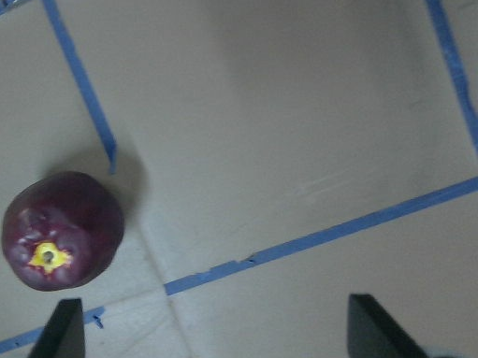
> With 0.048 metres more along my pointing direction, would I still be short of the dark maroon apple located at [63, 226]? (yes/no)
Yes
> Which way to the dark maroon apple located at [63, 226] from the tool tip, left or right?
Looks like left.
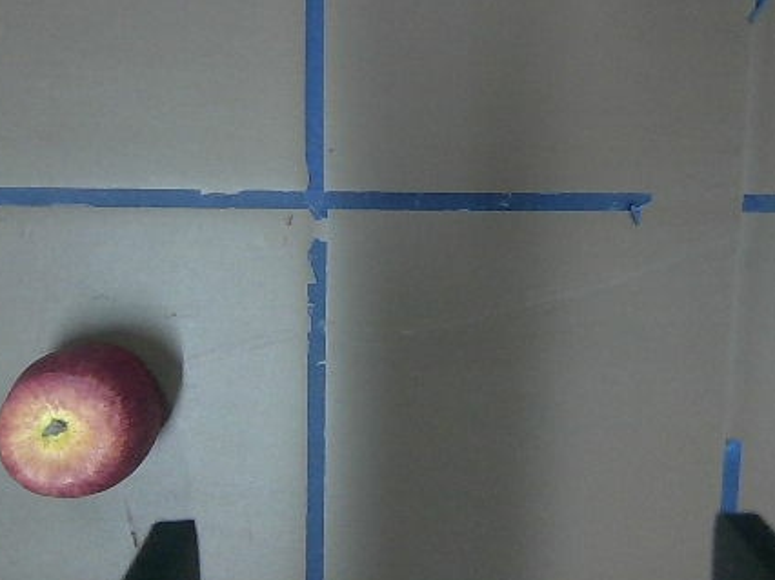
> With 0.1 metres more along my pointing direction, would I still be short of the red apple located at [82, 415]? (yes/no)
Yes
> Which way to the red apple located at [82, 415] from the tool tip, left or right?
Looks like left.
